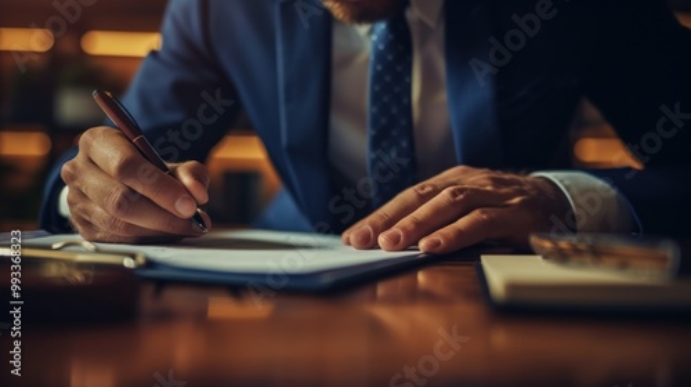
What's your best estimate of how long the black pen is?
Answer:
About 0.137 m.
the shirt cuff seen at (593, 203) vs the notepad seen at (260, 260), which is further away
Answer:
The shirt cuff.
The notepad seen at (260, 260): how long?
Answer:
About 0.257 m.
Can I get the width of the black pen?
Answer:
About 0.011 m.
depth from camera for the blue polka dot necktie
Answer:
About 1.022 m.
